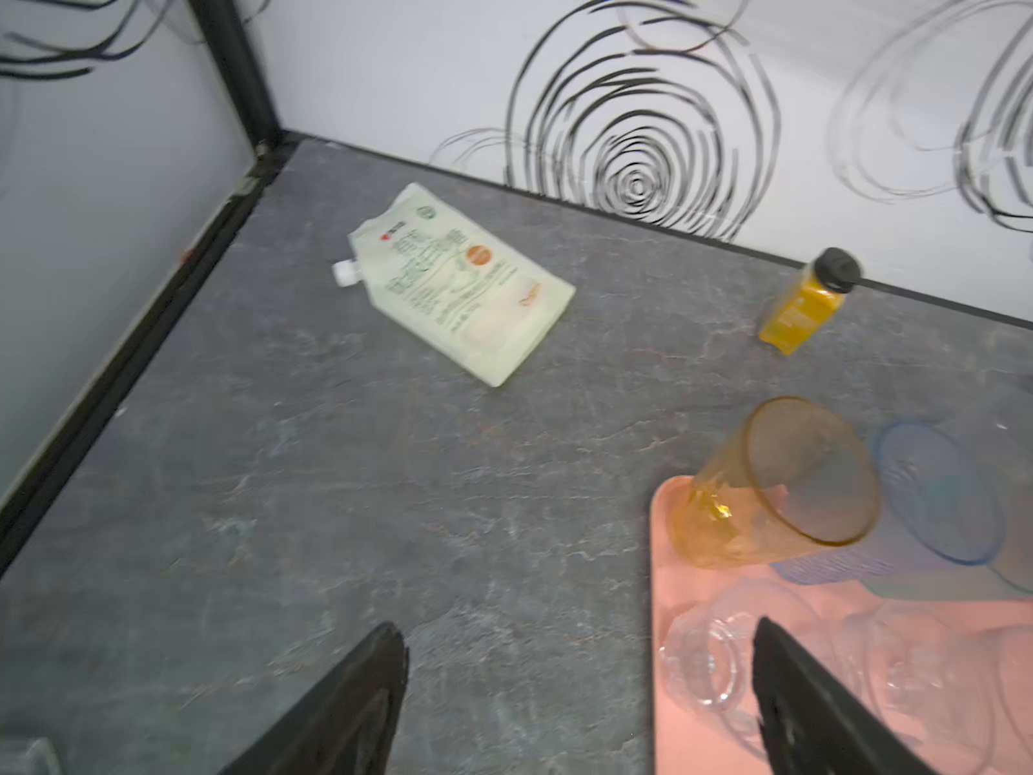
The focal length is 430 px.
> Camera's view: is leftward or rightward the way to push the pale pouch so it ends up touching the yellow bottle seen at <822, 286>? Answer in JSON.
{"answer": "rightward"}
> To stop the pale pouch from being pushed sideways into the yellow bottle seen at <822, 286>, which side of the pale pouch should a stopper go on, right or left, as the camera sees it? Answer in JSON.
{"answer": "right"}
> If the image centre were the origin and the x-axis pointed right, would the pink tray seen at <693, 749>'s x value be negative or positive? Answer in JSON.
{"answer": "positive"}
> If someone assumed the pale pouch was exactly as large as the yellow bottle seen at <822, 286>, would they underestimate or overestimate the size of the pale pouch? Answer in JSON.
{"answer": "underestimate"}
> If you cut the photo in half but wanted to keep the part of the pink tray seen at <693, 749>, which half would you throw away, right or left? Answer in JSON.
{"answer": "left"}
